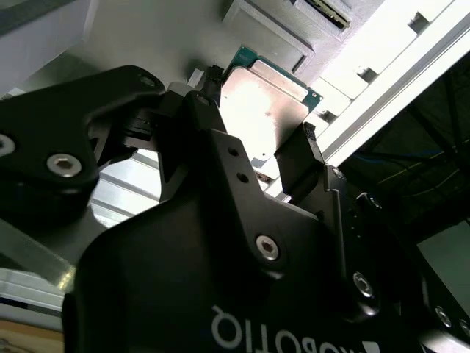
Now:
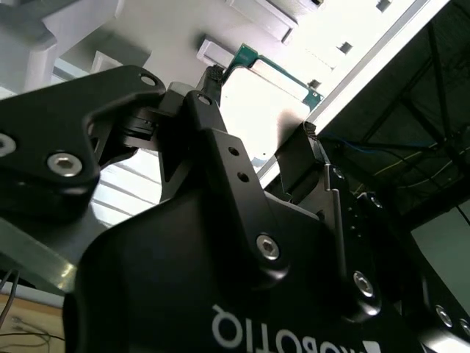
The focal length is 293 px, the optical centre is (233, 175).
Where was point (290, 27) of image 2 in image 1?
[303, 54]
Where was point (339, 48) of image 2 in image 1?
[360, 75]
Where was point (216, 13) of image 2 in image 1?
[209, 36]
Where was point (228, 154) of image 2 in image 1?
on the gripper
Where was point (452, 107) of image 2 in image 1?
[460, 115]
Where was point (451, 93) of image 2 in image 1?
[459, 101]
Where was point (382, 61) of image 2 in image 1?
[414, 92]
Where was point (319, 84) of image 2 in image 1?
[334, 117]
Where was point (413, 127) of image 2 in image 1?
[420, 136]
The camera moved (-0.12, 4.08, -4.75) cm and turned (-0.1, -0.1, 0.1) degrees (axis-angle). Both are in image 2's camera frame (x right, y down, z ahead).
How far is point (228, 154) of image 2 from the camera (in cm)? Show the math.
In image 1: it moves with the camera, so can't triangulate
Estimated depth ≈ 9.0 cm
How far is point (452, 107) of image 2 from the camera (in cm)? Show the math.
In image 1: (460, 115)
Lens distortion: small
Corrected for the turn = (460, 115) rotated by (0.1, 0.1, -0.1) degrees = (461, 114)
Parallax in x = 461 - 452 = 9 px, too small to triangulate
Estimated depth ≈ 118.5 cm
